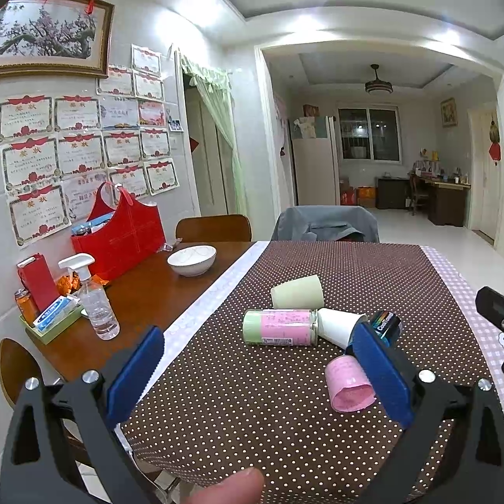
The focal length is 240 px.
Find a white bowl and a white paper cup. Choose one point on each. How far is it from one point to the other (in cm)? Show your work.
White bowl: pixel (182, 264), depth ≈ 79.2 cm
White paper cup: pixel (303, 293), depth ≈ 48.0 cm
Gap across the image ≈ 35.3 cm
Depth gap = 79.2 − 48.0 = 31.2 cm
Total distance = √(gap across the image² + depth gap²) = √(35.3² + 31.2²) = 47.1 cm
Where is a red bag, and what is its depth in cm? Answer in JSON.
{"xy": [133, 233], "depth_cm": 89.9}
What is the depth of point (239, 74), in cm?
203.5
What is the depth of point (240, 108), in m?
2.186
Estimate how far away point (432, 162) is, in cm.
361.9
